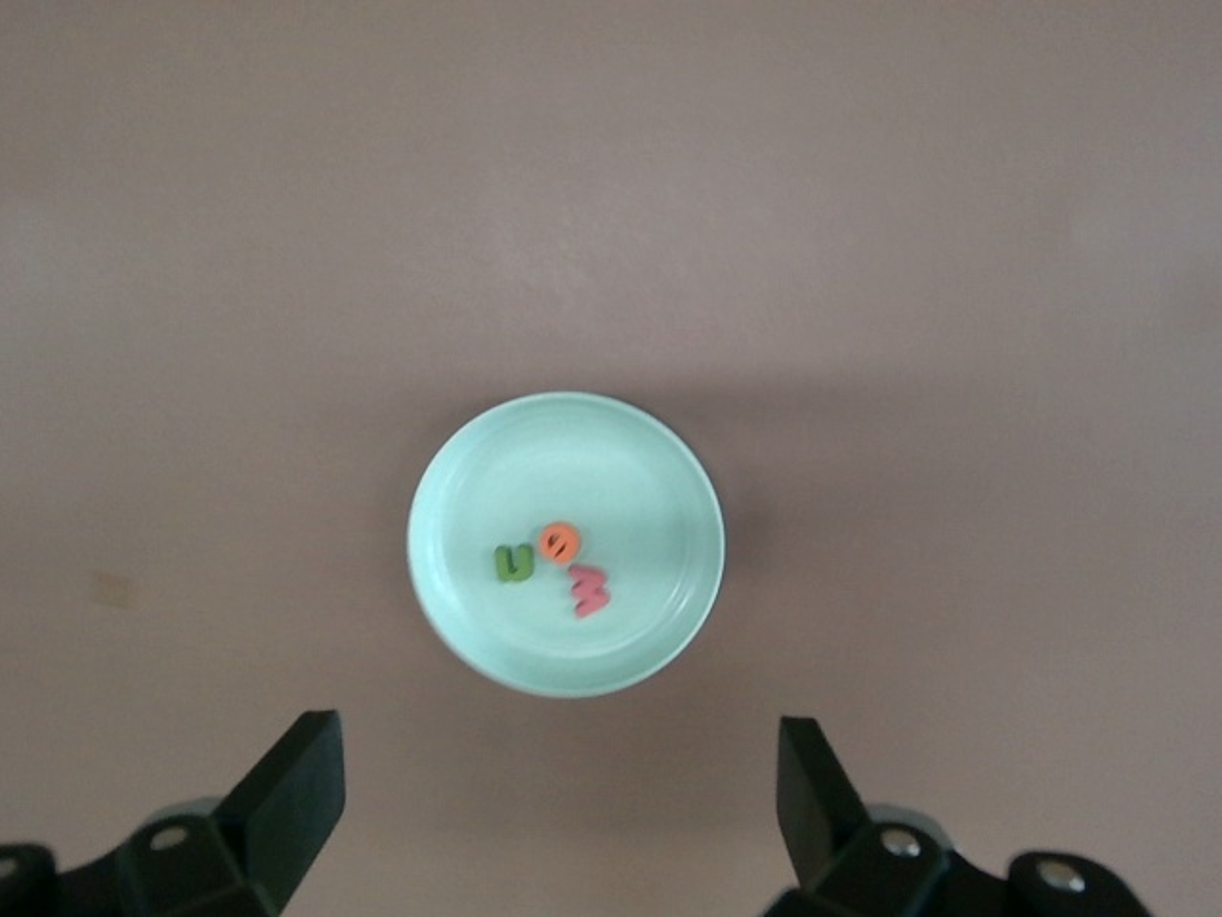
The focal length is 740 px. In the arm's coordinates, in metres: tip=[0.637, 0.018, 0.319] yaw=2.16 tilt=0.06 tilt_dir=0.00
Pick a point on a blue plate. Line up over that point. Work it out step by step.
Blue plate: at (579, 459)
Spot straight below the gripper: (611, 472)
Offset right in the image ≈ -0.020 m
Offset up in the image ≈ 0.008 m
Image right, in the arm's axes = (cos(yaw), sin(yaw)) = (cos(2.16), sin(2.16)) = (-0.556, 0.831)
Image up, in the arm's axes = (-sin(yaw), cos(yaw)) = (-0.831, -0.556)
Move = offset right * image right + offset up * image up = -0.020 * (-0.556, 0.831) + 0.008 * (-0.831, -0.556) = (0.004, -0.021) m
Target = tip + move = (0.637, 0.018) + (0.004, -0.021) = (0.641, -0.003) m
Distance to move = sqrt(0.004^2 + (-0.021)^2) = 0.021 m
Lined up already (within 0.02 m)? 0.021 >= 0.02, so no
